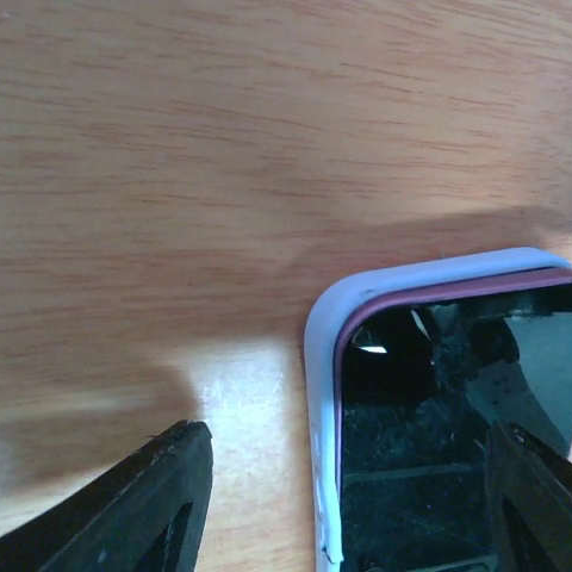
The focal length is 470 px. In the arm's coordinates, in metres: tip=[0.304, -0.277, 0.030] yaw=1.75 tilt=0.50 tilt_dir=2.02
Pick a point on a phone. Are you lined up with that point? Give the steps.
Phone: pixel (427, 352)
Going straight down, the gripper lands at: (336, 432)
Gap right in the image ~ 0.021 m
Gap up in the image ~ 0.015 m
Image right, in the arm's axes = (cos(yaw), sin(yaw)) = (cos(1.75), sin(1.75)) = (-0.178, 0.984)
Image up, in the arm's axes = (-sin(yaw), cos(yaw)) = (-0.984, -0.178)
Move = gap right * image right + gap up * image up = 0.021 * (-0.178, 0.984) + 0.015 * (-0.984, -0.178) = (-0.018, 0.018) m
Goal = tip + move = (0.304, -0.277) + (-0.018, 0.018) = (0.286, -0.259) m
Distance to move = sqrt((-0.018)**2 + 0.018**2) = 0.025 m
Lined up (within 0.02 m)? 0.025 >= 0.02, so no
